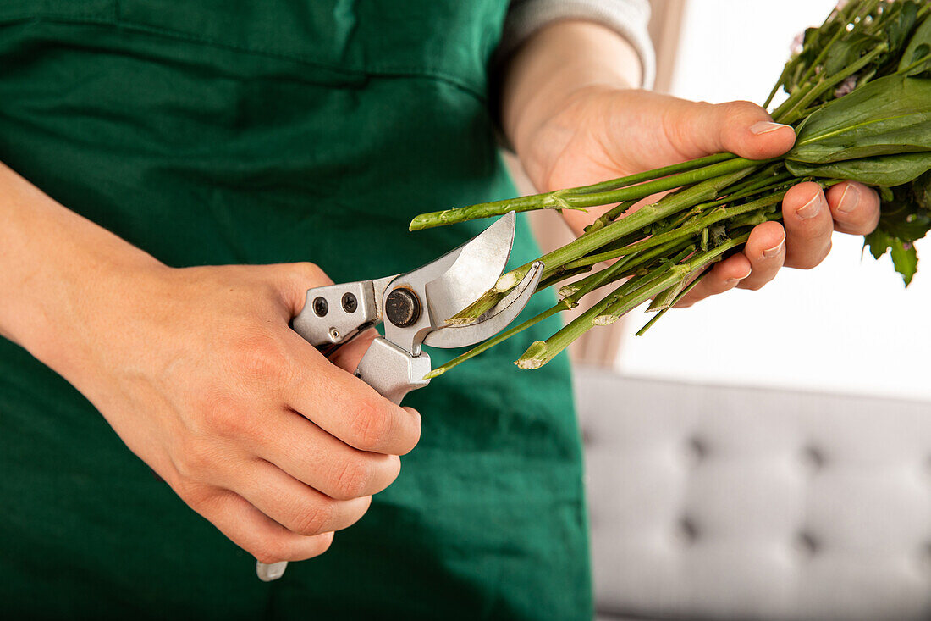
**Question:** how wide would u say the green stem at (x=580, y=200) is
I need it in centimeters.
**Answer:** 0.7 cm

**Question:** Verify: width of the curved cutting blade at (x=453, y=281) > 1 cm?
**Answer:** Yes

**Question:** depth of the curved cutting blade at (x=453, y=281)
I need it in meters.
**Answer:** 0.381 m

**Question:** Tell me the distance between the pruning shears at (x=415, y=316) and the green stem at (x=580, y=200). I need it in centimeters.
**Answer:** 9.3 cm

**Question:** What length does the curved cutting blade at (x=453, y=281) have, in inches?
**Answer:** 3.0 in

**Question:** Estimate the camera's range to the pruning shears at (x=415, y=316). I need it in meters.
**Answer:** 0.399 m

